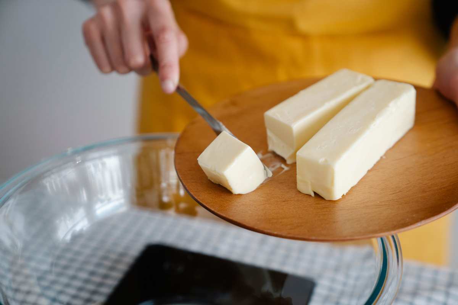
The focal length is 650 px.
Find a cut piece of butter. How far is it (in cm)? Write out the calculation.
Position in the image: (355, 139)
Edge pixels: (301, 191), (411, 85)
Size in pixels = √((411 - 301)² + (191 - 85)²) = 153 px
Real size ≈ 9.5 cm
Depth = focal length × real size / size in pixels = 650 × 9.5 / 153 = 40.4 cm
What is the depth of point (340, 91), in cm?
44.6
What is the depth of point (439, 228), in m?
0.58
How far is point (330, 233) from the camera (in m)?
0.35
